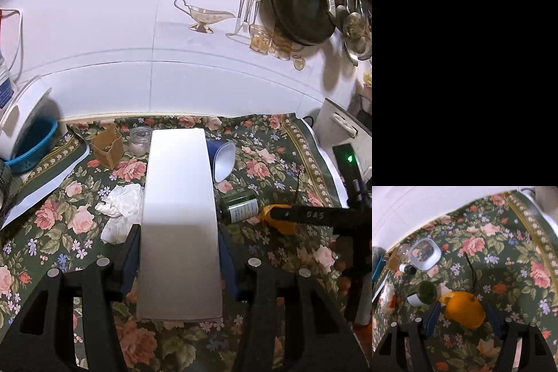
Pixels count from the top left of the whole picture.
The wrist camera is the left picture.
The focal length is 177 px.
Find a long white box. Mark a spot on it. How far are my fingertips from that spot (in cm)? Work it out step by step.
Where the fingertips would meet: pixel (178, 230), depth ≈ 13.1 cm
Long white box: pixel (179, 217), depth ≈ 10.7 cm
Ahead = object depth - fingertip depth = 10.7 - 13.1 = -2.4 cm
Right of the fingertips ≈ 0.0 cm
Down from the fingertips ≈ -1.4 cm
Total distance = √(ahead² + right² + down²) = √((-2.4)² + 0.0² + (-1.4)²) = 2.8 cm
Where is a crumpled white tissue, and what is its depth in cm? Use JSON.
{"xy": [122, 209], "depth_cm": 19.2}
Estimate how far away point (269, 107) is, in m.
0.39
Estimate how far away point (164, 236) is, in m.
0.10
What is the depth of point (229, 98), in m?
0.37
